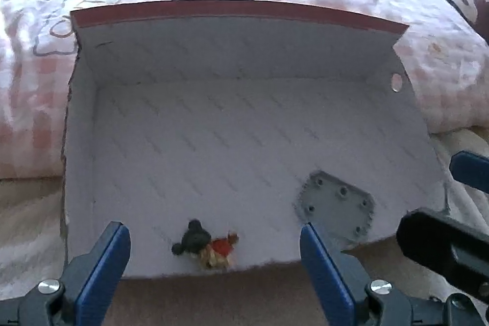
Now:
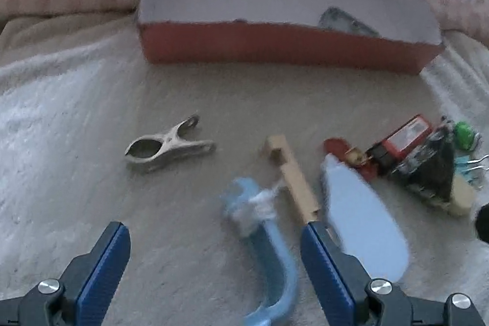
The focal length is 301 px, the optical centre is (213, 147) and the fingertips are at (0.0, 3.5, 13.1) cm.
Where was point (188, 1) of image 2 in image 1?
[135, 184]
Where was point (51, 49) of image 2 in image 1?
out of view
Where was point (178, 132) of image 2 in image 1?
out of view
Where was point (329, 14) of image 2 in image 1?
[312, 183]
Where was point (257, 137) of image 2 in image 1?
out of view
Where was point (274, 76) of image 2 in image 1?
[239, 299]
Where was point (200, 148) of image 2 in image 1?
out of view
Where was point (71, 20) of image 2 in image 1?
[9, 191]
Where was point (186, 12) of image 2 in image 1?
[133, 205]
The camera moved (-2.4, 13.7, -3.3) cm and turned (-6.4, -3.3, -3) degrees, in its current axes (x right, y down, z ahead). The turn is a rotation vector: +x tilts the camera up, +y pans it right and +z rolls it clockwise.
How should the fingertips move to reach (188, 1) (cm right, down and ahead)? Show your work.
Match in image 1: (135, 184)
Lens distortion: too large to triangulate
Estimated depth ≈ 25.5 cm
Right of the camera ≈ -2.3 cm
Down from the camera ≈ -13.5 cm
Offset = (right, down, depth) − fingertips = (-2.3, -13.5, 25.5) − (0.0, 3.5, 13.1) = (-2.3, -17.0, 12.4) cm
Between the fingers? no
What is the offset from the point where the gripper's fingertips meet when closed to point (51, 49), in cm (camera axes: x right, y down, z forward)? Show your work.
Match in image 1: out of view, so can't triangulate
Estimated depth ≈ 24.5 cm
Right of the camera ≈ -15.4 cm
Down from the camera ≈ -9.2 cm
Offset = (right, down, depth) − fingertips = (-15.4, -9.2, 24.5) − (0.0, 3.5, 13.1) = (-15.4, -12.7, 11.4) cm
Between the fingers? no
